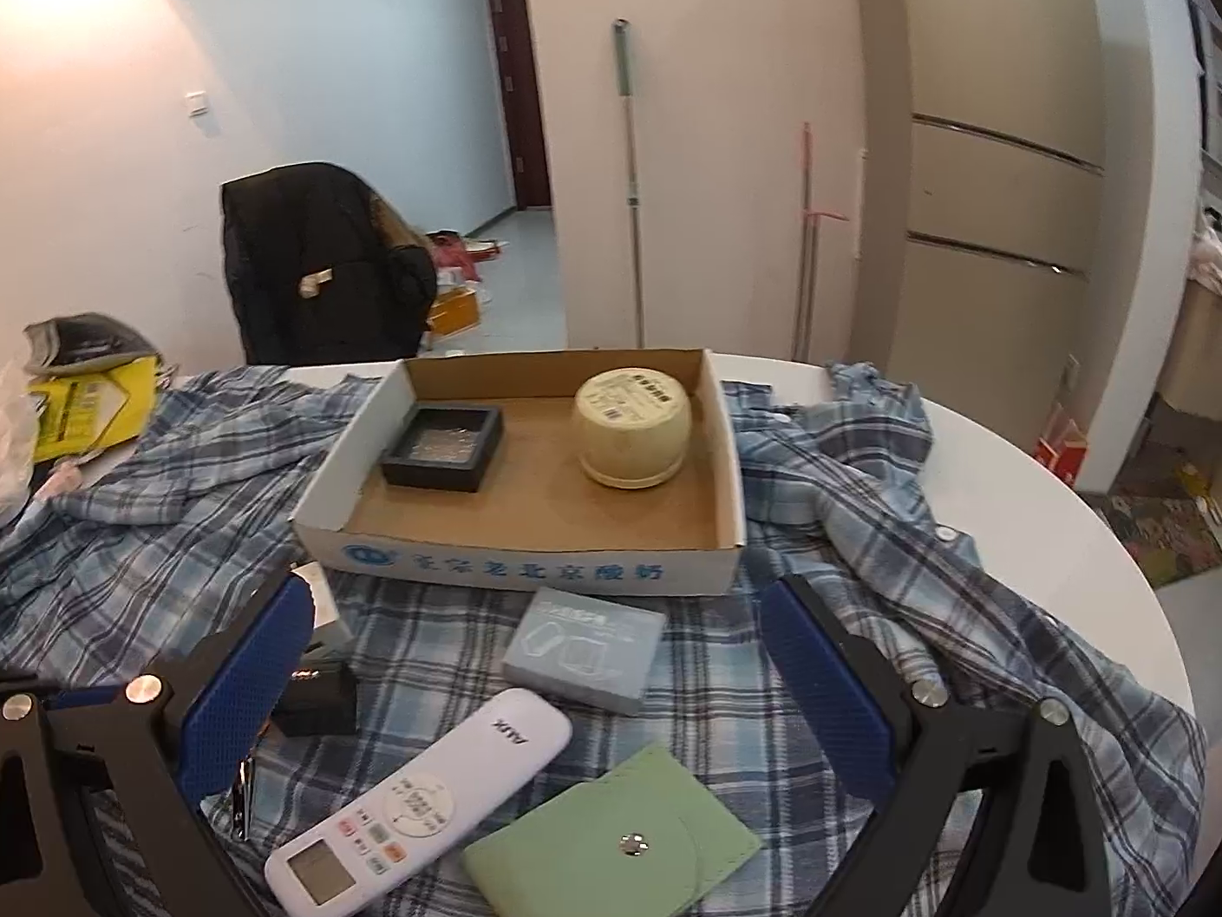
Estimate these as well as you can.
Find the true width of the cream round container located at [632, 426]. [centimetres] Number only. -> 7.0
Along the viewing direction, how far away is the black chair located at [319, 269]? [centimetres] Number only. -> 139.1
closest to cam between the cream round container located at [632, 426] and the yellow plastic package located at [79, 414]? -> cream round container
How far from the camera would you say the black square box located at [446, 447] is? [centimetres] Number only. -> 37.1
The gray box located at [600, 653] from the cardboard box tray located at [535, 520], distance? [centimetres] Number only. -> 11.1
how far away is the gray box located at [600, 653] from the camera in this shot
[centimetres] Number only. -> 21.8
